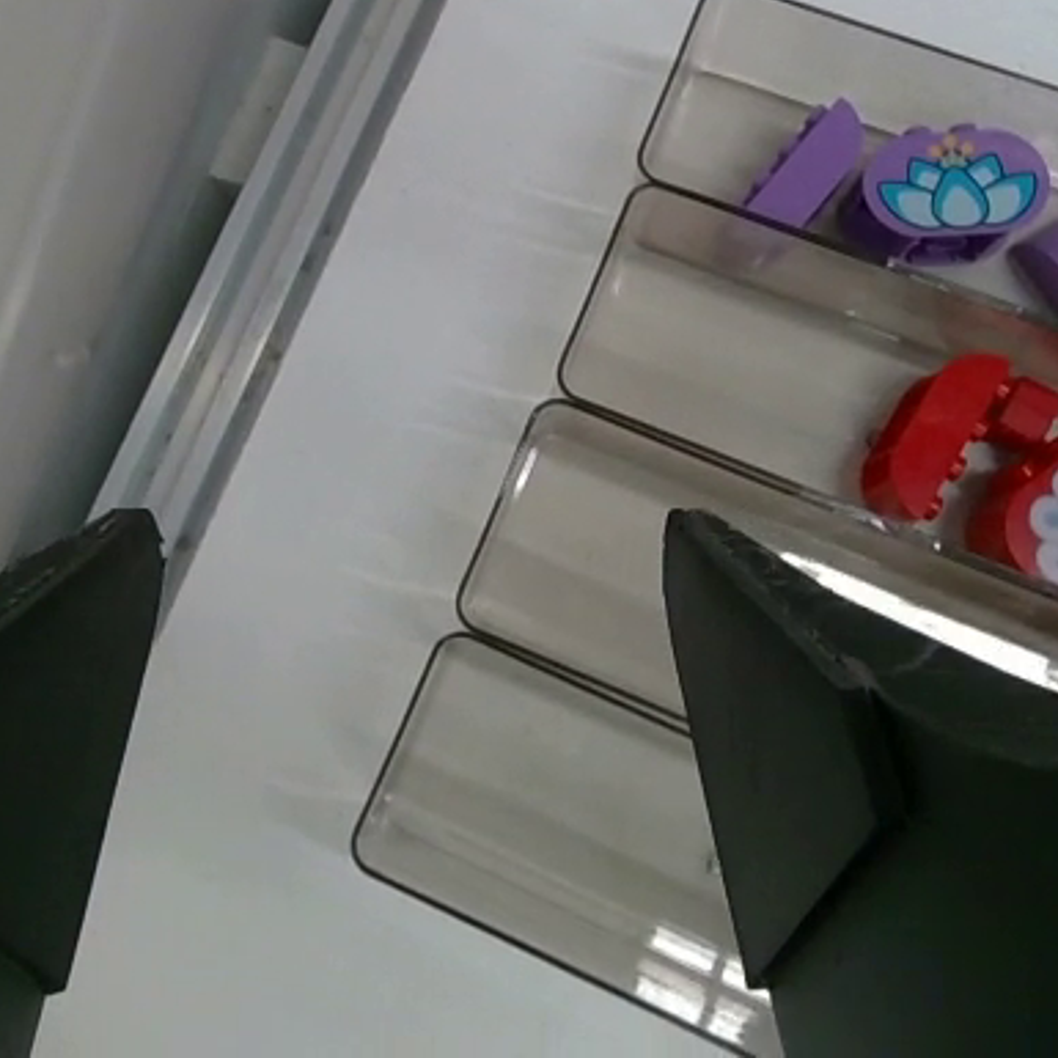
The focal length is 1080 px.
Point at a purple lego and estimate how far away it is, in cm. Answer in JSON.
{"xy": [941, 199], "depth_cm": 37.1}
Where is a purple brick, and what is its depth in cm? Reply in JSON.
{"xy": [812, 166], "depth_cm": 37.7}
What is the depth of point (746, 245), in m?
0.369
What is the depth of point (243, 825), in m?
0.383
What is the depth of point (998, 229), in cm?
36.7
